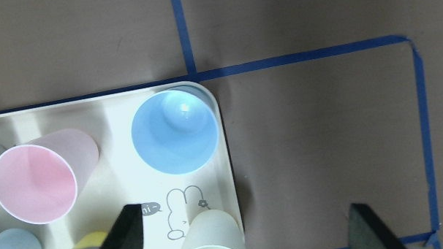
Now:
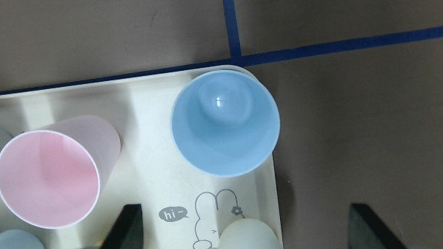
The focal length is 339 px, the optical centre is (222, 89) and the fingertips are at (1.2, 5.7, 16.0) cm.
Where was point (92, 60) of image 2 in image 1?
[70, 82]
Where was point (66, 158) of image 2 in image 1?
[50, 166]
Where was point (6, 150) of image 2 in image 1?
[0, 161]
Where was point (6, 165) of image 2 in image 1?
[0, 173]
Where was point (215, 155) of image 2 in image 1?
[173, 158]
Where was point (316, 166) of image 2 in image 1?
[268, 162]
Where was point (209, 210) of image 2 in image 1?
[179, 204]
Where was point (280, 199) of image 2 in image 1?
[239, 192]
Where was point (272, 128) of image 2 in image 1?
[215, 136]
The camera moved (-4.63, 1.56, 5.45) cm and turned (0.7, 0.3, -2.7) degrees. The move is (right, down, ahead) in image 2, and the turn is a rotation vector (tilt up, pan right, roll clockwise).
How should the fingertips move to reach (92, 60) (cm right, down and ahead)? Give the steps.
In image 1: (70, 82)
Lens distortion: small
With the camera's turn undone = (70, 82) rotated by (-0.7, -0.3, 2.7) degrees = (68, 79)
Shift in x = 68 − 92 = -24 px
Pixels from centre = 68 − 222 = -154 px
Depth = (focal length × move right − pixels from centre × move ahead) ÷ shift = (339 × (-4.63) − (-154) × 5.45) ÷ (-24) = (-1569.57 − (-839.3)) ÷ (-24) = -730.27 ÷ (-24) = 30.4 cm
Right of the camera = (x − centre x) × depth ÷ focal length = (92 − 222) × 30.4 ÷ 339 = -11.7 cm
Down from the camera = (y − centre y) × depth ÷ focal length = (60 − 89) × 30.4 ÷ 339 = -2.6 cm
Offset = (right, down, depth) − fingertips = (-11.7, -2.6, 30.4) − (1.2, 5.7, 16.0) = (-12.9, -8.3, 14.4) cm
Between the fingers? no
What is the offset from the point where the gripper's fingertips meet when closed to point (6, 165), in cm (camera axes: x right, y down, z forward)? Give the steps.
In image 1: (0, 173)
Lens distortion: small
With the camera's turn undone = (0, 173) rotated by (-0.7, -0.3, 2.7) degrees = (-7, 167)
Shift in x = -7 − 6 = -13 px
Pixels from centre = -7 − 222 = -229 px
Depth = (focal length × move right − pixels from centre × move ahead) ÷ shift = (339 × (-4.63) − (-229) × 5.45) ÷ (-13) = (-1569.57 − (-1248.05)) ÷ (-13) = -321.52 ÷ (-13) = 24.7 cm
Right of the camera = (x − centre x) × depth ÷ focal length = (6 − 222) × 24.7 ÷ 339 = -15.7 cm
Down from the camera = (y − centre y) × depth ÷ focal length = (165 − 89) × 24.7 ÷ 339 = 5.5 cm
Offset = (right, down, depth) − fingertips = (-15.7, 5.5, 24.7) − (1.2, 5.7, 16.0) = (-16.9, -0.2, 8.7) cm
Between the fingers? no
